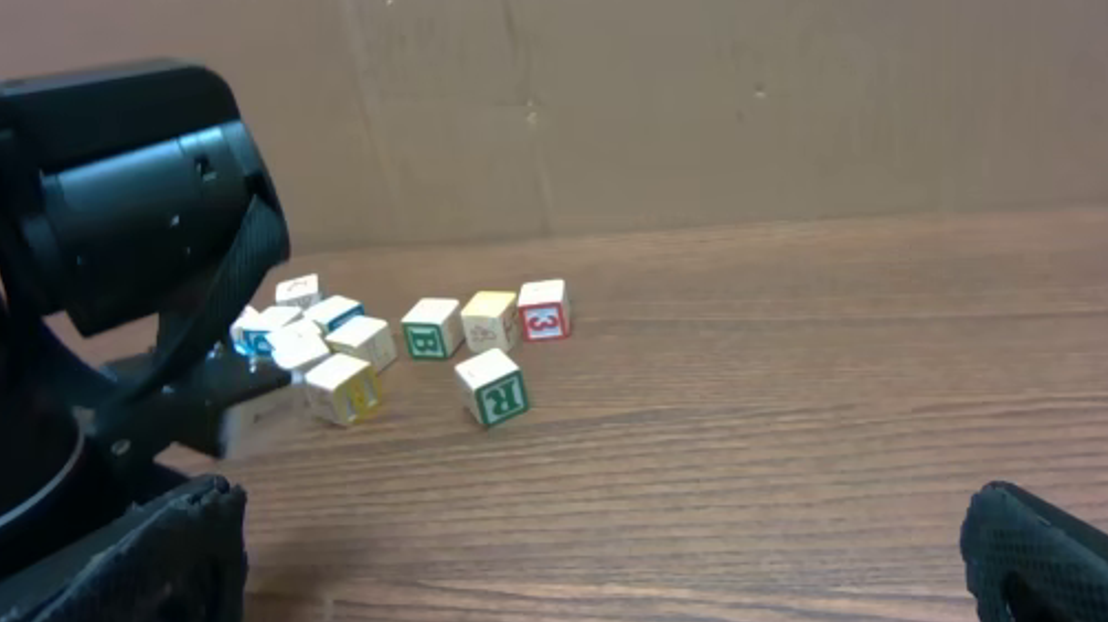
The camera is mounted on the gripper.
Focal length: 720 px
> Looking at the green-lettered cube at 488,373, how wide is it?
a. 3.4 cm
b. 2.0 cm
a. 3.4 cm
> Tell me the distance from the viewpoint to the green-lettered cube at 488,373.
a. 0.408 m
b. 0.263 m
a. 0.408 m
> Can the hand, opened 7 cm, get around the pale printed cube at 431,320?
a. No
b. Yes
b. Yes
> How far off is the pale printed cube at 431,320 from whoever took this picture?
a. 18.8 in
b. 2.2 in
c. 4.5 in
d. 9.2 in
a. 18.8 in
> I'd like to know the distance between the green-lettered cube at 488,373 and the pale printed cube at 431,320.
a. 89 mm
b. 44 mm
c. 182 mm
a. 89 mm
